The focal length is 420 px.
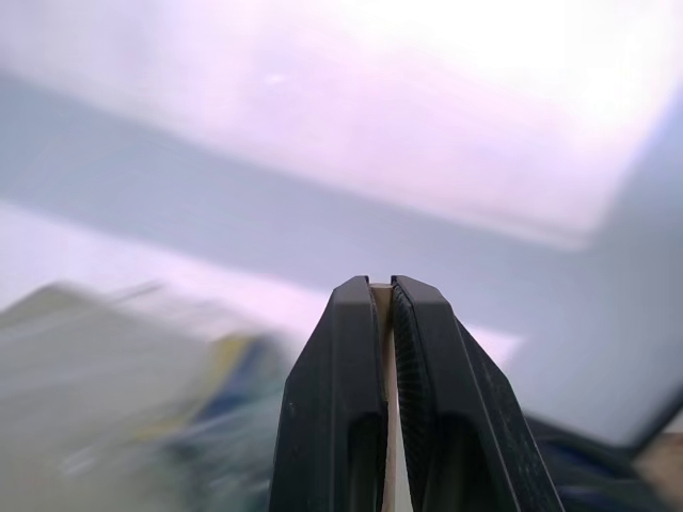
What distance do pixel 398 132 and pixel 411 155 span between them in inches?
1.45

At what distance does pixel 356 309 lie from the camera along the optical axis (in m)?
0.077

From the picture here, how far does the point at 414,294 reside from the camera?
8.4cm

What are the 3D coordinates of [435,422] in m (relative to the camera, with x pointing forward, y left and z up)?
(0.060, -0.013, -0.024)

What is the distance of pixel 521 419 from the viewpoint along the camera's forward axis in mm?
62

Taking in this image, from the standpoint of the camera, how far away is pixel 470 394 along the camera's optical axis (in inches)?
2.45

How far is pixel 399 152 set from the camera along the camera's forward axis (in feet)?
1.969

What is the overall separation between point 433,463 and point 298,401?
0.073ft

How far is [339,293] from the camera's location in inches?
3.35

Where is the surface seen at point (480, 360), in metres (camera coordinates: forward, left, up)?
(0.070, -0.023, -0.017)

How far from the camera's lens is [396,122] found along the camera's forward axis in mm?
581

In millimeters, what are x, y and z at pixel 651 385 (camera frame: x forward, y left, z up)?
(790, -586, -247)

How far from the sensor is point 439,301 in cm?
8.0

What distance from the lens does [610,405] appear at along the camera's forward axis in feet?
2.654

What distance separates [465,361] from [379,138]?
559 mm
